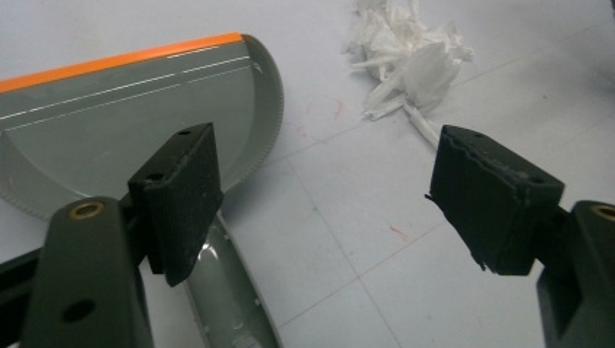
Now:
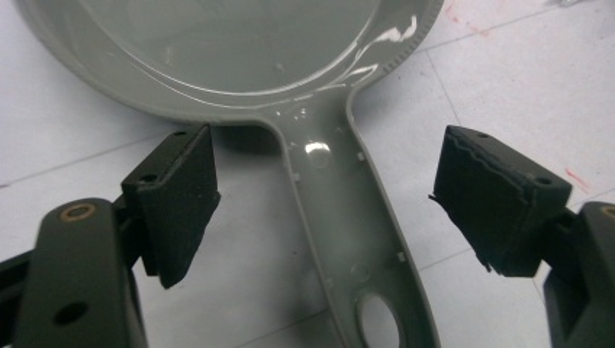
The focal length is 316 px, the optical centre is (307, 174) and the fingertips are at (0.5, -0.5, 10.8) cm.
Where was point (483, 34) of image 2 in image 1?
[324, 142]
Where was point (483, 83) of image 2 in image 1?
[327, 175]
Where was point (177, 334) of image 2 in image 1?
out of view
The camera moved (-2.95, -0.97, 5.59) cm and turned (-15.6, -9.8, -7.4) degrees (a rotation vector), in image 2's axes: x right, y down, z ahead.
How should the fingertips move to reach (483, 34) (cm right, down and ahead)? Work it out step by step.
Match in image 1: (324, 142)
Lens distortion: small
Without the rotation = (324, 142) rotated by (15.6, 9.8, 7.4) degrees = (393, 55)
Disparity in x = 393 - 483 = -90 px
Pixels from centre = 393 - 307 = 86 px
Depth = (focal length × move right - pixels from centre × move ahead) / disparity = (316 × (-2.95) - 86 × 5.59) / (-90) = (-932.2 - 480.74) / (-90) = -1412.94 / (-90) = 15.7 cm
Right of the camera ≈ 8.8 cm
Down from the camera ≈ -7.1 cm
From the fingertips = (right, down, depth) - fingertips = (8.8, -7.1, 15.7) - (0.5, -0.5, 10.8) = (8.3, -6.6, 4.9) cm
If I closed now, would that point be between the fingertips? no
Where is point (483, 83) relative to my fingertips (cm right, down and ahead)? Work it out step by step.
Match in image 1: (327, 175)
Lens distortion: small
Without the rotation = (327, 175) rotated by (15.6, 9.8, 7.4) degrees = (390, 92)
Disparity in x = 390 - 483 = -93 px
Pixels from centre = 390 - 307 = 83 px
Depth = (focal length × move right - pixels from centre × move ahead) / disparity = (316 × (-2.95) - 83 × 5.59) / (-93) = (-932.2 - 463.97) / (-93) = -1396.17 / (-93) = 15.0 cm
Right of the camera = (x - centre x) × depth / focal length = (483 - 307) × 15.0 / 316 = 8.4 cm
Down from the camera = (y - centre y) × depth / focal length = (83 - 174) × 15.0 / 316 = -4.3 cm
From the fingertips = (right, down, depth) - fingertips = (8.4, -4.3, 15.0) - (0.5, -0.5, 10.8) = (7.9, -3.8, 4.2) cm
If I closed now, would that point be between the fingertips? no
